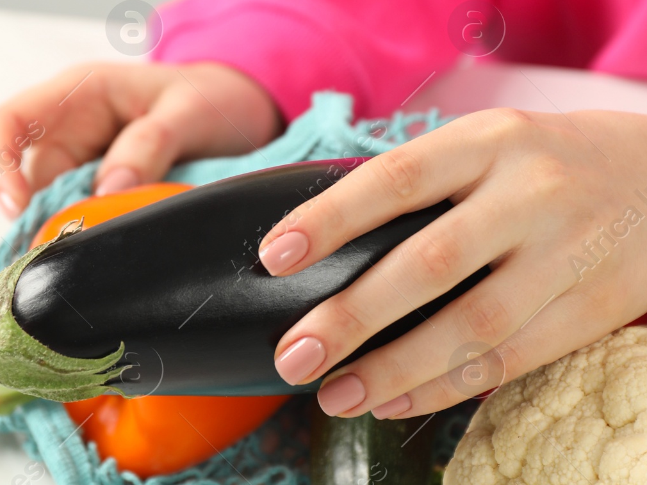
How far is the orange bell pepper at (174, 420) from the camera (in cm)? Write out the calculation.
Opposite edges: (76, 201), (198, 463)
Physical size ≈ 14.3 cm
Size in pixels = √((198 − 76)² + (463 − 201)²) = 289 px
Focal length ≈ 1250 px
Distance from the camera = focal length × physical size ÷ size in pixels = 1250 × 14.3 ÷ 289 = 61.9 cm
